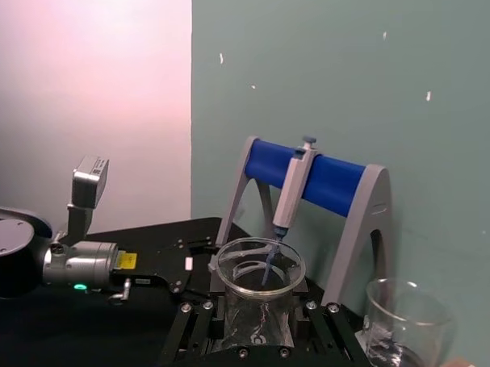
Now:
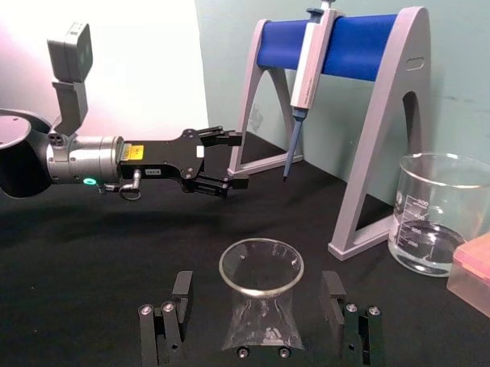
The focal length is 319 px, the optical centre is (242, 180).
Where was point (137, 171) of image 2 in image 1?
[128, 280]
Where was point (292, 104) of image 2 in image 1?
[275, 223]
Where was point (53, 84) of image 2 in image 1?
[68, 207]
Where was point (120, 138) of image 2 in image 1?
[116, 246]
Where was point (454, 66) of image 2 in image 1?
[411, 206]
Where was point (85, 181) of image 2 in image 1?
[76, 286]
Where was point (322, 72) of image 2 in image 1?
[302, 197]
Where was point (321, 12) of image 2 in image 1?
[303, 151]
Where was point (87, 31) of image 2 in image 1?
[107, 165]
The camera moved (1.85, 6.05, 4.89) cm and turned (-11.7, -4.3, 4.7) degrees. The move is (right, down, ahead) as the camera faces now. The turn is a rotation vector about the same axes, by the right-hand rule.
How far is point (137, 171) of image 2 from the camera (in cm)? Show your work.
In image 1: (128, 280)
Lens distortion: small
Corrected for the turn = (128, 280) rotated by (11.7, 4.3, -4.7) degrees = (164, 218)
Parallax in y = 218 - 171 = 47 px
Pixels from centre = 218 - 180 = 38 px
Depth = (focal length · move down - pixels from centre · move ahead) / parallax = (319 · 6.05 - 38 · 4.89) / 47 = (1929.95 - 185.82) / 47 = 1744.13 / 47 = 37.1 cm
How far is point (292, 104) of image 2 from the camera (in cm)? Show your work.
In image 1: (275, 223)
Lens distortion: small
Corrected for the turn = (275, 223) rotated by (11.7, 4.3, -4.7) degrees = (300, 154)
Parallax in y = 154 - 104 = 50 px
Pixels from centre = 154 - 180 = -26 px
Depth = (focal length · move down - pixels from centre · move ahead) / parallax = (319 · 6.05 - (-26) · 4.89) / 50 = (1929.95 - (-127.14)) / 50 = 2057.09 / 50 = 41.1 cm
